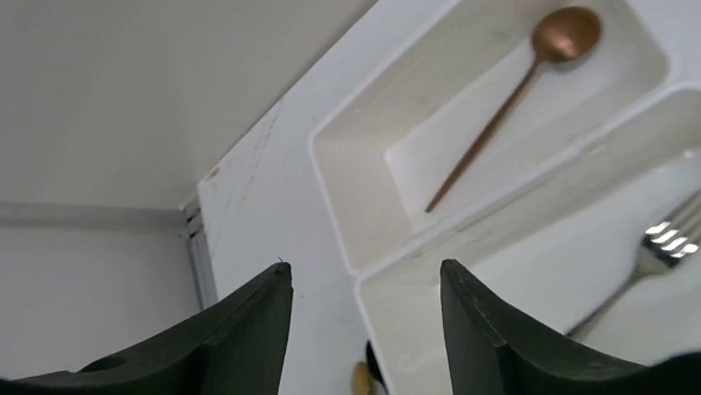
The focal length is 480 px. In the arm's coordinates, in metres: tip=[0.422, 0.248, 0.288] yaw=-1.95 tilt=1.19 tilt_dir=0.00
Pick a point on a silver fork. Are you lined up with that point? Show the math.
Silver fork: at (655, 259)
Spot straight below the gripper: (621, 278)
Offset right in the image ≈ 0.024 m
Offset up in the image ≈ 0.012 m
Image right, in the arm's axes = (cos(yaw), sin(yaw)) = (cos(-1.95), sin(-1.95)) = (-0.370, -0.929)
Image up, in the arm's axes = (-sin(yaw), cos(yaw)) = (0.929, -0.370)
Move = offset right · image right + offset up · image up = 0.024 · (-0.370, -0.929) + 0.012 · (0.929, -0.370) = (0.002, -0.027) m
Goal = tip + move = (0.422, 0.248) + (0.002, -0.027) = (0.424, 0.221) m
Distance to move = √(0.002² + (-0.027)²) = 0.027 m
Lined up (within 0.02 m)? 0.027 ≥ 0.02, so no
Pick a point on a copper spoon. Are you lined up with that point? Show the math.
Copper spoon: at (501, 116)
Spot straight below the gripper: (621, 278)
Offset right in the image ≈ -0.080 m
Offset up in the image ≈ 0.136 m
Image right, in the arm's axes = (cos(yaw), sin(yaw)) = (cos(-1.95), sin(-1.95)) = (-0.370, -0.929)
Image up, in the arm's axes = (-sin(yaw), cos(yaw)) = (0.929, -0.370)
Move = offset right · image right + offset up · image up = -0.080 · (-0.370, -0.929) + 0.136 · (0.929, -0.370) = (0.156, 0.024) m
Goal = tip + move = (0.422, 0.248) + (0.156, 0.024) = (0.578, 0.272) m
Distance to move = √(0.156² + 0.024²) = 0.158 m
Lined up (within 0.02 m)? 0.158 ≥ 0.02, so no
